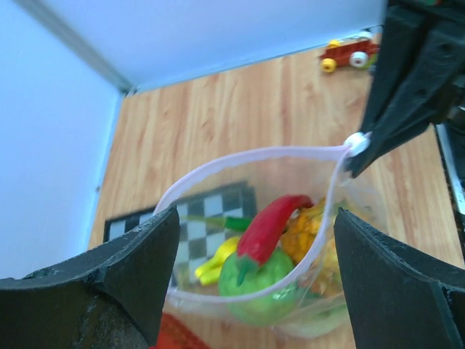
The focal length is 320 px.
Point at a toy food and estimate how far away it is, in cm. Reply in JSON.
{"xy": [259, 239], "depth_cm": 26.1}
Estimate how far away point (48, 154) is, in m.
0.65
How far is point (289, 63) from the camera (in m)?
0.68
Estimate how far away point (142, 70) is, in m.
0.83
